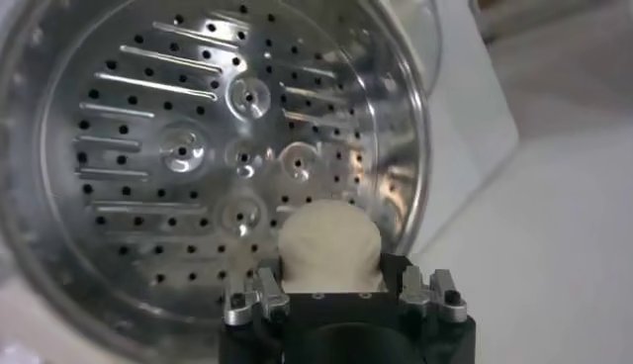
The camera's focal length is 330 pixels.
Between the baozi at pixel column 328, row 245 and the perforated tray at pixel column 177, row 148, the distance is 5.8 inches.
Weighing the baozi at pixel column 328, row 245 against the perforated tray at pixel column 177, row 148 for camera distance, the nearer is the baozi.
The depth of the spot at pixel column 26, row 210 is 7.8 inches.
